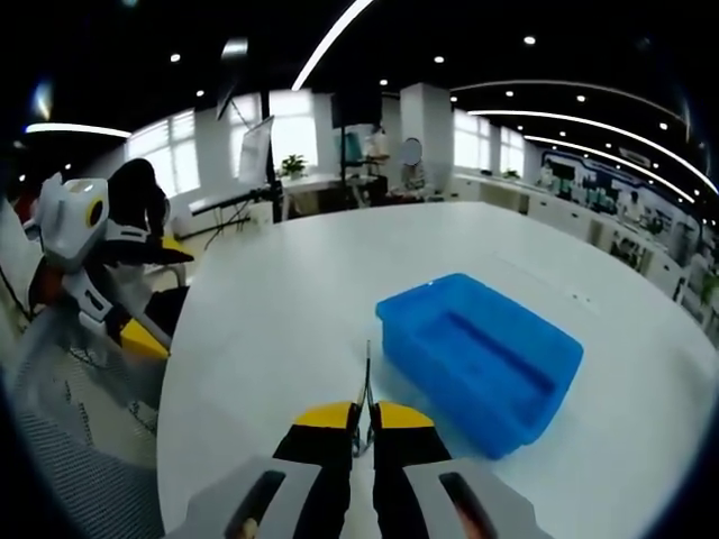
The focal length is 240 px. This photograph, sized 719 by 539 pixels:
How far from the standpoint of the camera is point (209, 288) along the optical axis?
1.160ft

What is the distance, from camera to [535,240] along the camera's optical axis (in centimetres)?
53.4

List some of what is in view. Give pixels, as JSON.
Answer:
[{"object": "tweezers", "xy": [367, 387]}]

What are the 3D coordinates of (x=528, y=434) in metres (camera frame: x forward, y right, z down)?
(0.094, 0.098, 0.086)

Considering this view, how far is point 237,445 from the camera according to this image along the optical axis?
138 mm

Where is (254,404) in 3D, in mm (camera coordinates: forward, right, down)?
(175, -94, 102)

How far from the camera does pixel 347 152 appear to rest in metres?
1.638

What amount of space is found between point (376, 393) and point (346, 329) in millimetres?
91

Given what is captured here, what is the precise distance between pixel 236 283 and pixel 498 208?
104.8 cm

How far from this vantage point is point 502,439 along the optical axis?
0.113 meters

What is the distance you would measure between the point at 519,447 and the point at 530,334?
4.34 inches

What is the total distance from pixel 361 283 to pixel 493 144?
6.521m

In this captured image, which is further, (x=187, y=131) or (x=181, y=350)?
(x=187, y=131)

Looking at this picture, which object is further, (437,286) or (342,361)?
(437,286)

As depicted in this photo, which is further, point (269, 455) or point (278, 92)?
point (278, 92)

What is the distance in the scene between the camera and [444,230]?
0.574 m

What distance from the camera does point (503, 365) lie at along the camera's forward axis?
0.197 metres

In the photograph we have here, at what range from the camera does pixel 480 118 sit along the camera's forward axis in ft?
13.760
